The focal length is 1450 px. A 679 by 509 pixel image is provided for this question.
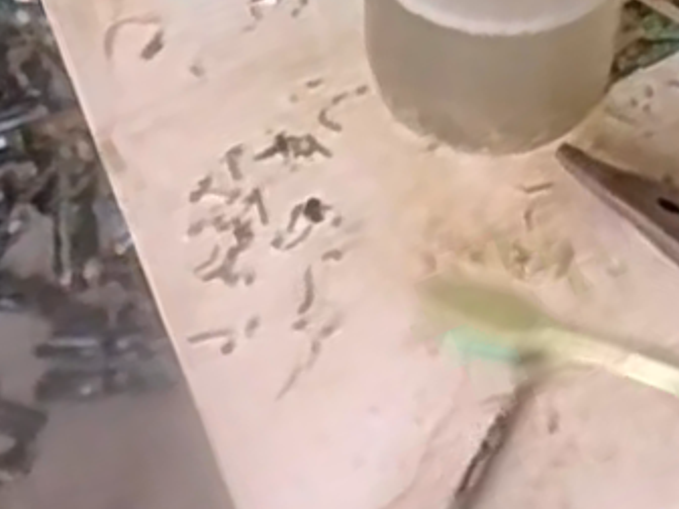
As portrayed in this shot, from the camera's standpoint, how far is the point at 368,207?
0.41m

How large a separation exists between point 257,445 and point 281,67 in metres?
0.13

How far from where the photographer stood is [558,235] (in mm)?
407

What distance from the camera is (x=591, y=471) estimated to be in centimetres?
36.8

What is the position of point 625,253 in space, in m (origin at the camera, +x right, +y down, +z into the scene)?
(0.081, 0.000, 0.402)

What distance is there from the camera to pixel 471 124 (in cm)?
40.2

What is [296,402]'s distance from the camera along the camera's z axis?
378 mm

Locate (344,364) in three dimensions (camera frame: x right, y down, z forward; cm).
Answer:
(0.2, 2.9, 38.4)

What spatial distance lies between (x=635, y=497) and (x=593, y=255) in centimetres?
7.3

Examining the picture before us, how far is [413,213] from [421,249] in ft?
0.04

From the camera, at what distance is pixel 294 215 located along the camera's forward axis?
41.2 cm

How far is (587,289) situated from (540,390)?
0.04m

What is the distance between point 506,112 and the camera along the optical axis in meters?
0.40

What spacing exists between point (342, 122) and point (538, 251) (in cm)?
7.1

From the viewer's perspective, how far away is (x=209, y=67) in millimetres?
440

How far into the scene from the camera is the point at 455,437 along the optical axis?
1.220 ft

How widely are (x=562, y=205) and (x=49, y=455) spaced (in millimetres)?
509

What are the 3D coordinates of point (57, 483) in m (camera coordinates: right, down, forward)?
(-0.159, 0.130, 0.841)
